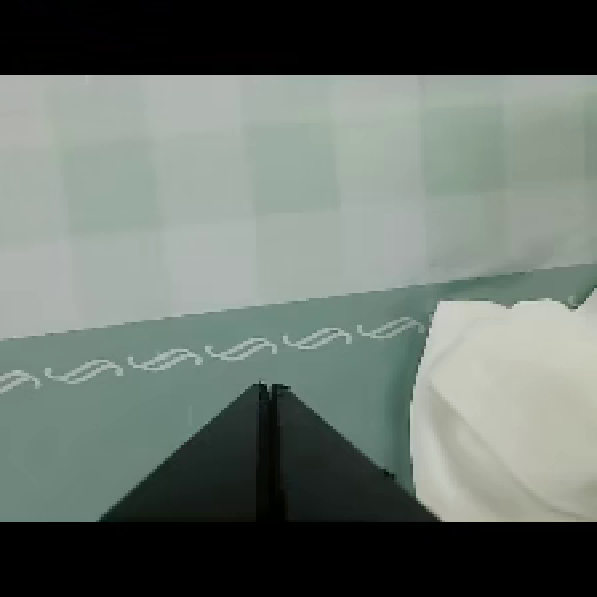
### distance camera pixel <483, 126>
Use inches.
11.4 inches

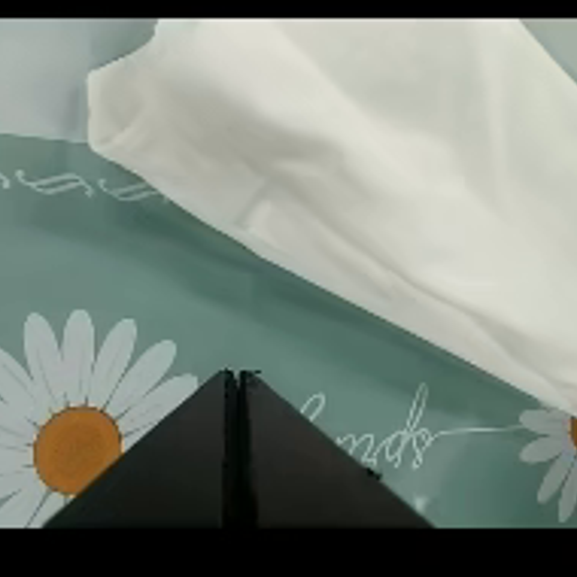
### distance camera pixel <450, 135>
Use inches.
15.4 inches

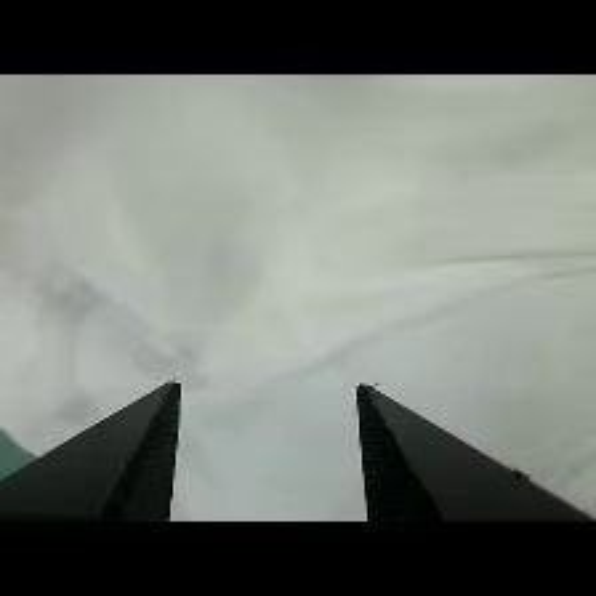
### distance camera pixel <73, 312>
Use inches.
8.6 inches

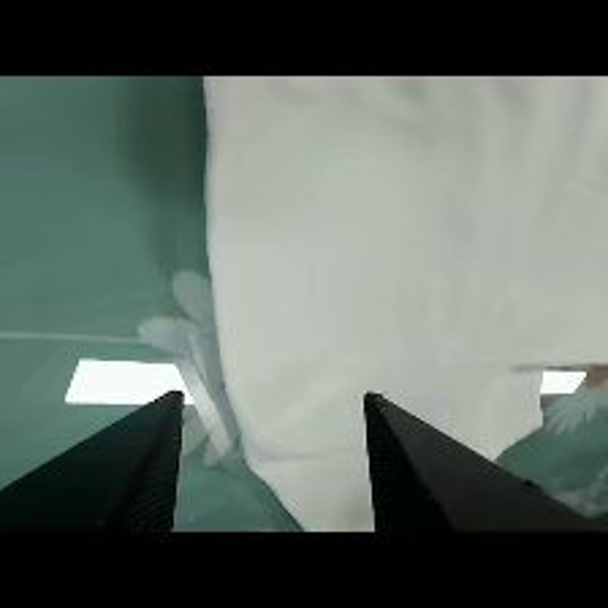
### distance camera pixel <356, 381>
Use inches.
12.3 inches

